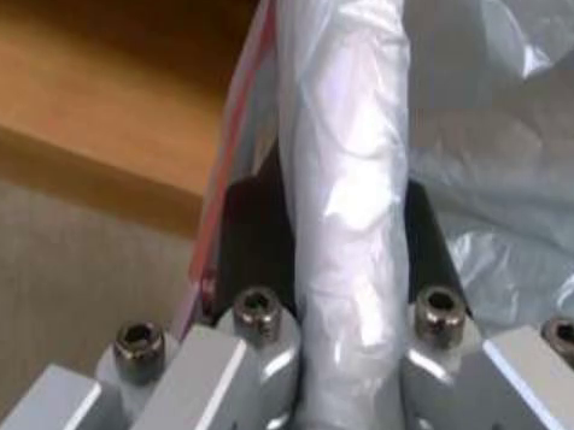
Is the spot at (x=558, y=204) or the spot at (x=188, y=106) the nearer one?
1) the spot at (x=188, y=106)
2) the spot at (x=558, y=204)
2) the spot at (x=558, y=204)

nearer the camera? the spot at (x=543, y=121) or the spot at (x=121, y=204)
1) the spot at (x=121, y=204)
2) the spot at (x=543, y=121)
2) the spot at (x=543, y=121)

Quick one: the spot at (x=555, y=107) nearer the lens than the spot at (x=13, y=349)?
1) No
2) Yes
2) Yes

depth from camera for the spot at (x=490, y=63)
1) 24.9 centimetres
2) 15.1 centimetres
2) 15.1 centimetres

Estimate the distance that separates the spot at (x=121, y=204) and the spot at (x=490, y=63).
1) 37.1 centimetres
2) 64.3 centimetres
1) 37.1 centimetres

